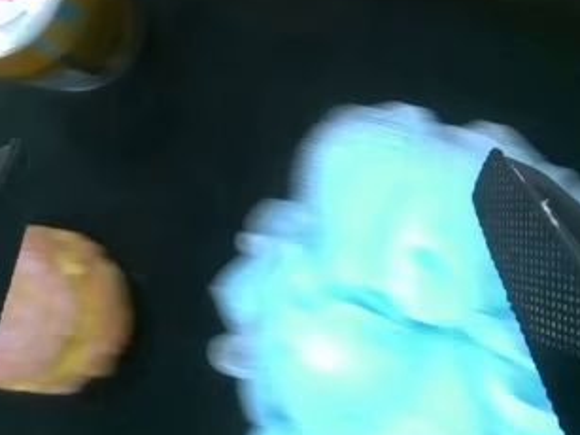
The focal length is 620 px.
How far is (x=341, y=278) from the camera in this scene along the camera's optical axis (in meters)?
0.195

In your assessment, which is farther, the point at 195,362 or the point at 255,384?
the point at 195,362

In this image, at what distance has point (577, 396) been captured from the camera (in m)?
0.098

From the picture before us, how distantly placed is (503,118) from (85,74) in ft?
0.584

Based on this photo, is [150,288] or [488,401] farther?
[150,288]

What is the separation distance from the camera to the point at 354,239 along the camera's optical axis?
0.194m

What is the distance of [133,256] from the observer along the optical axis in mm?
283

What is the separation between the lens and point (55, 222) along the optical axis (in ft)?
0.924

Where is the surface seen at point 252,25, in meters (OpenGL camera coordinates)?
(-0.017, 0.086, -0.271)

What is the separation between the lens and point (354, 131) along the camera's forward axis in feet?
0.679

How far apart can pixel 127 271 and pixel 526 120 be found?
18.9 cm

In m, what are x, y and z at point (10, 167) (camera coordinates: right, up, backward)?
(-0.051, 0.009, -0.105)

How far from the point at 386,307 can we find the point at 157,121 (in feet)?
0.470

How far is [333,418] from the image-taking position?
0.199 meters

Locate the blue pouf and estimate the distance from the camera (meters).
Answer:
(418, 322), 0.185 meters

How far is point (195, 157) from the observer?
0.278m

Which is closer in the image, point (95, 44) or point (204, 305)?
point (95, 44)

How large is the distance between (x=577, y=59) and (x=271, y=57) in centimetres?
12.8
